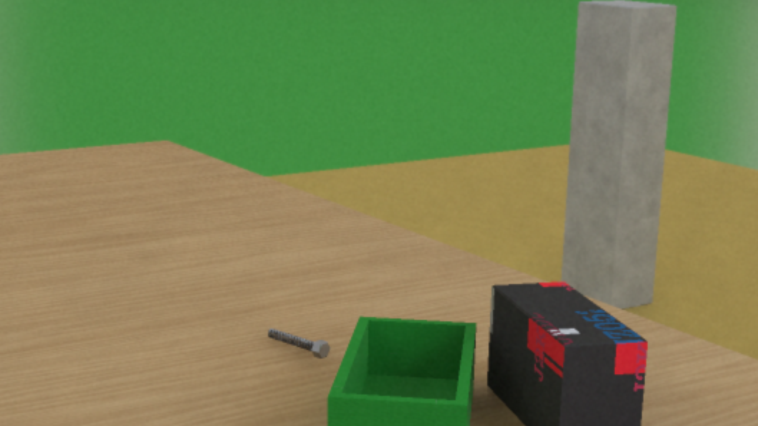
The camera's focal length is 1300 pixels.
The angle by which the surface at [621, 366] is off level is 90 deg.
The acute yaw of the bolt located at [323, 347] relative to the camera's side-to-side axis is 41 deg.
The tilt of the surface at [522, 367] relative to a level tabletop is 90 deg.
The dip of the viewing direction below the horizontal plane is 13 deg.
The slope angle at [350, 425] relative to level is 90 deg.
